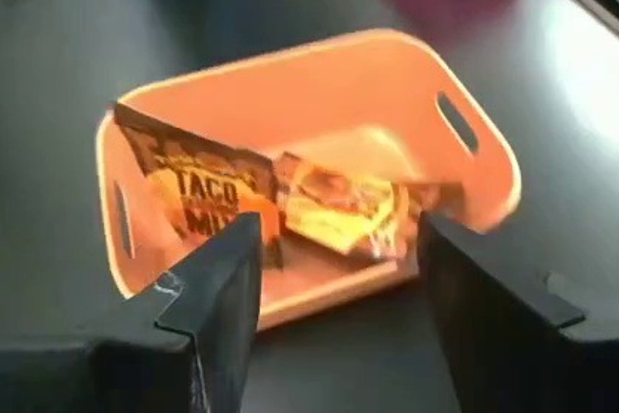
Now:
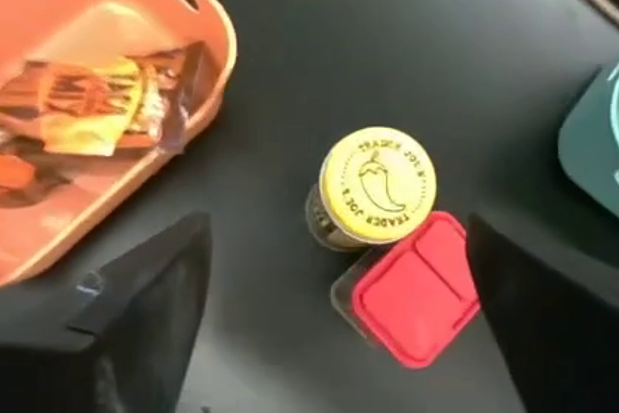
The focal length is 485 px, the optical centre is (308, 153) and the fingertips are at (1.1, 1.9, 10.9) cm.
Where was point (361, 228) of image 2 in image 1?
out of view
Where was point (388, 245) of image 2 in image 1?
out of view
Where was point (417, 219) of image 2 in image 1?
out of view
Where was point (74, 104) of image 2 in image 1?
[324, 196]
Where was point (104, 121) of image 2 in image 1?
[349, 219]
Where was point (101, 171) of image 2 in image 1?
[315, 270]
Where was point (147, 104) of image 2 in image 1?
[395, 220]
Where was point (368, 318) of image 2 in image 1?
out of view
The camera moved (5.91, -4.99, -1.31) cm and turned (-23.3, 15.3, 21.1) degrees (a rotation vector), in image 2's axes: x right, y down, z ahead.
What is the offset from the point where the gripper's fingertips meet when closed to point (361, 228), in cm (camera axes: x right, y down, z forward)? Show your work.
Same point in image 1: out of view, so can't triangulate
Estimated depth ≈ 20.2 cm
Right of the camera = (x - centre x) × depth / focal length = (361 - 308) × 20.2 / 485 = 2.2 cm
Down from the camera = (y - centre y) × depth / focal length = (228 - 153) × 20.2 / 485 = 3.1 cm
Offset = (right, down, depth) - fingertips = (2.2, 3.1, 20.2) - (1.1, 1.9, 10.9) = (1.1, 1.2, 9.3) cm
Between the fingers? no
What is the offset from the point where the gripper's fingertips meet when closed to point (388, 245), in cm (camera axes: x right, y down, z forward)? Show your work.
Same point in image 1: out of view, so can't triangulate
Estimated depth ≈ 24.4 cm
Right of the camera = (x - centre x) × depth / focal length = (388 - 308) × 24.4 / 485 = 4.0 cm
Down from the camera = (y - centre y) × depth / focal length = (245 - 153) × 24.4 / 485 = 4.6 cm
Offset = (right, down, depth) - fingertips = (4.0, 4.6, 24.4) - (1.1, 1.9, 10.9) = (2.9, 2.7, 13.5) cm
Between the fingers? no
